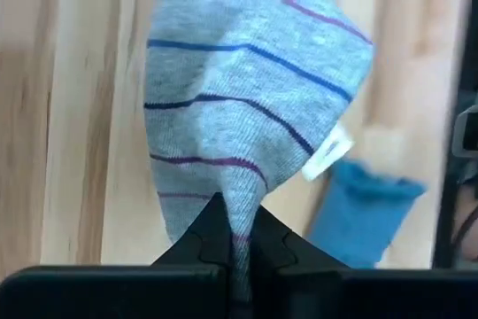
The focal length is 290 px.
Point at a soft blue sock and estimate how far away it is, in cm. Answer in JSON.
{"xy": [368, 199], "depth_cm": 23.4}
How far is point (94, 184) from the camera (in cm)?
22.0
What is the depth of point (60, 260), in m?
0.22
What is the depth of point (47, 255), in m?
0.22
